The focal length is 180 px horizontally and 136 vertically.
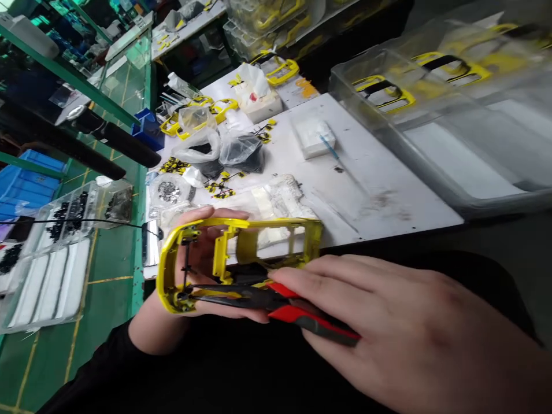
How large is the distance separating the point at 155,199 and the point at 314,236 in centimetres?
42.9

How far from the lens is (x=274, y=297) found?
0.15 metres

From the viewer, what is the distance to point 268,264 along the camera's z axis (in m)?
0.25

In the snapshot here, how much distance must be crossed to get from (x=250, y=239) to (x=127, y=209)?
0.52m

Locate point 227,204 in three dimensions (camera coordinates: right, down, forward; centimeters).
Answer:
(-11.0, -0.6, 41.2)

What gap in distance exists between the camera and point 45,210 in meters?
0.69

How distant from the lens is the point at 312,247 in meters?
0.31

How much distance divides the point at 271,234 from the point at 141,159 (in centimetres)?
55.2

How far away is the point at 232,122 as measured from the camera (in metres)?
0.58

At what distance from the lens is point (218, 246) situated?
166 millimetres

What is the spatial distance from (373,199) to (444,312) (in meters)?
0.28

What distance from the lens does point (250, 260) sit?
24.2cm

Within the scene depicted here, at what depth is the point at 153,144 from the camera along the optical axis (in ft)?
1.86

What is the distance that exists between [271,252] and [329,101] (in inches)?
19.23

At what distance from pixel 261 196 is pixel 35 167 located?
4.118ft

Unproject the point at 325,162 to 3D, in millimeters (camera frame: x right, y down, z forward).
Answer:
(95, -122, 426)

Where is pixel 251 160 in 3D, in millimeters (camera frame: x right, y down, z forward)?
(-57, -143, 432)

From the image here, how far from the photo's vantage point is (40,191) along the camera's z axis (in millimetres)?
654
